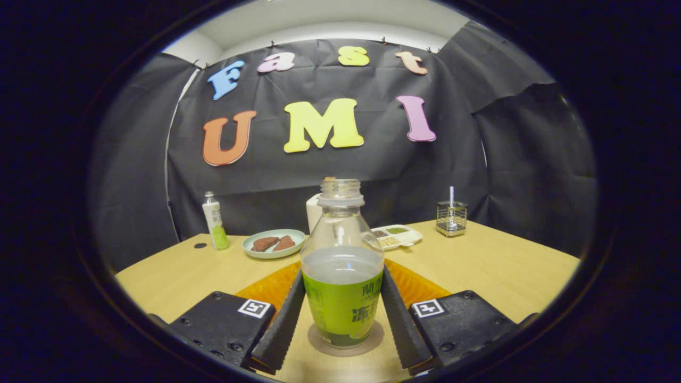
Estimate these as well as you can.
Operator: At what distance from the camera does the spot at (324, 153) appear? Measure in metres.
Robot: Maybe 0.644 metres.
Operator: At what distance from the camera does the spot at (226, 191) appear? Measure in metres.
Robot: Maybe 0.602 metres.
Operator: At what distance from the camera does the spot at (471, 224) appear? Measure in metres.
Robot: Maybe 0.474 metres.
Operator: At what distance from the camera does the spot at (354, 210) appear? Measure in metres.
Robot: Maybe 0.114 metres.
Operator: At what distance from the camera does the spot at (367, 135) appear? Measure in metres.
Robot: Maybe 0.657 metres.
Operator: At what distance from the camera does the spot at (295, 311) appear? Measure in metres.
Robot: Maybe 0.078 metres.
